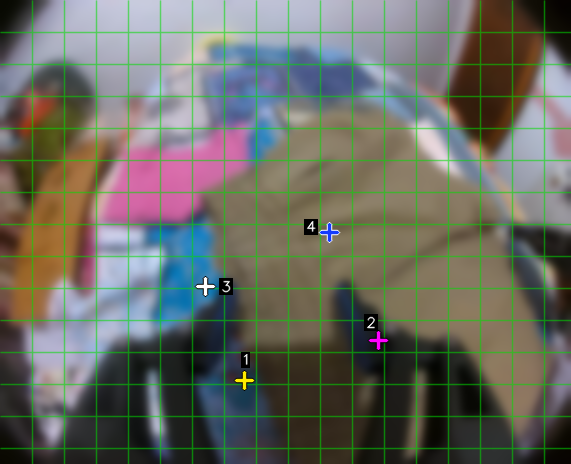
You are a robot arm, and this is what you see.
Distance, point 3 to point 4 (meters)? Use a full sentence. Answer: Measured point to point, point 3 and point 4 are 0.121m apart.
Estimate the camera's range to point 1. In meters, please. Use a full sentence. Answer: From the lens, point 1 is about 0.123m away.
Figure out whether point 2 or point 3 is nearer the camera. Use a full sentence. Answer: In the depth comparison of point 3 and point 2, the closer one is point 2.
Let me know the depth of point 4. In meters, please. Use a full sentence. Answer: In camera coordinates, point 4 has a depth of 0.158m.
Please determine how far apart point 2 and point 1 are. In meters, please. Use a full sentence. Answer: Measured in 3D, the distance from point 2 to point 1 is 0.104m.
